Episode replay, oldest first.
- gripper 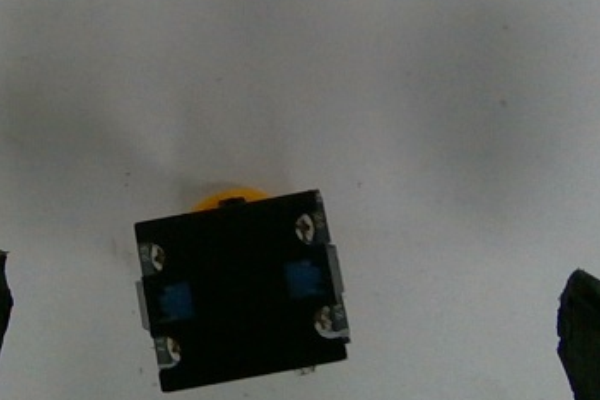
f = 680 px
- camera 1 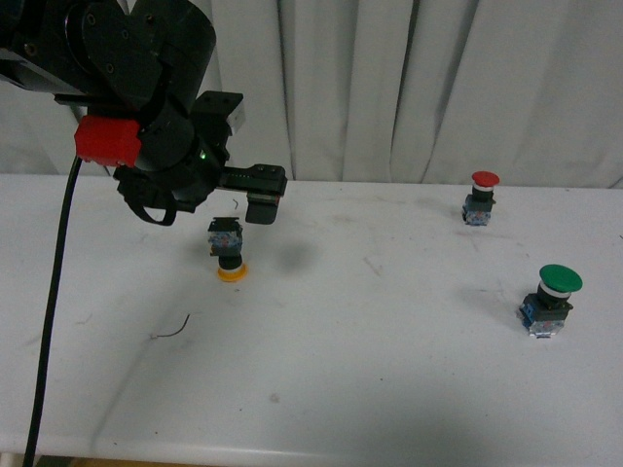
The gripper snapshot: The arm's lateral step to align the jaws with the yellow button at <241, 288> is 0.004 m to the left.
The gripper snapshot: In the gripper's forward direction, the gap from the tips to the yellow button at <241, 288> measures 0.010 m.
